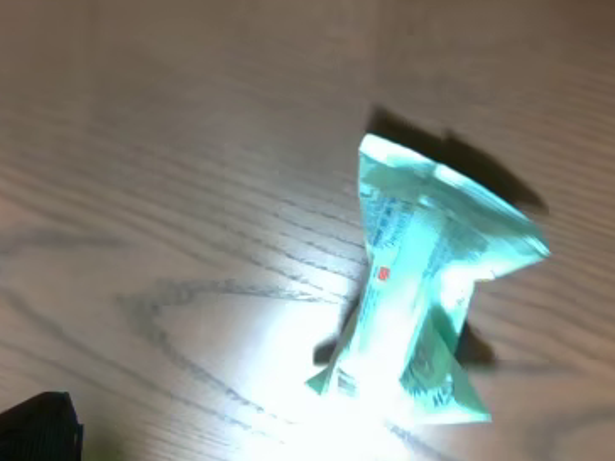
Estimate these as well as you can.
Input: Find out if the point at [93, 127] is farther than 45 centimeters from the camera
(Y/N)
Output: N
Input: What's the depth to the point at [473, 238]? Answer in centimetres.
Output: about 20.2 centimeters
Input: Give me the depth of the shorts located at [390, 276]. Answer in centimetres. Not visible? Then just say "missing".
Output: missing
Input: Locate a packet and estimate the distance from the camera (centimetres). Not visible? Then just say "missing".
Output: [426, 292], 20.2 centimeters
